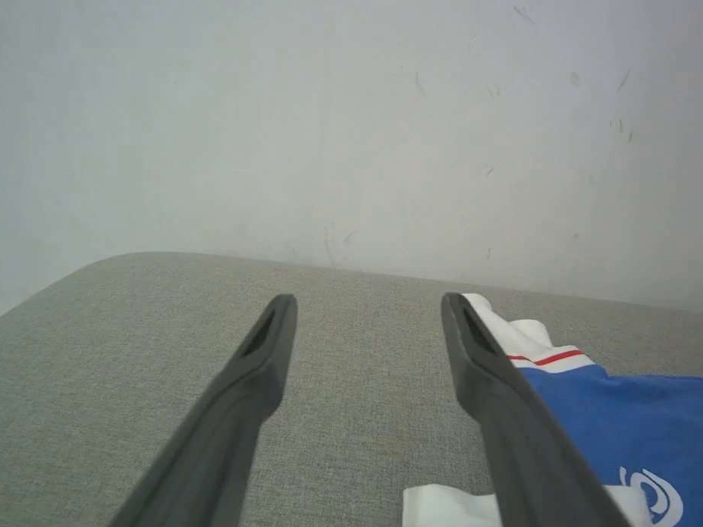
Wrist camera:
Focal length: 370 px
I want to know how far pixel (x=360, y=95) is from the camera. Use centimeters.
The depth of pixel (x=360, y=95) is 51.2 centimetres.

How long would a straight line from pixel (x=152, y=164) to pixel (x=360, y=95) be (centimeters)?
Straight-line distance, pixel (x=152, y=164) to pixel (x=360, y=95): 34.9 centimetres.

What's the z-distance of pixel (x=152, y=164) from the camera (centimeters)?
The distance between the lens and pixel (x=152, y=164) is 61.0 centimetres.

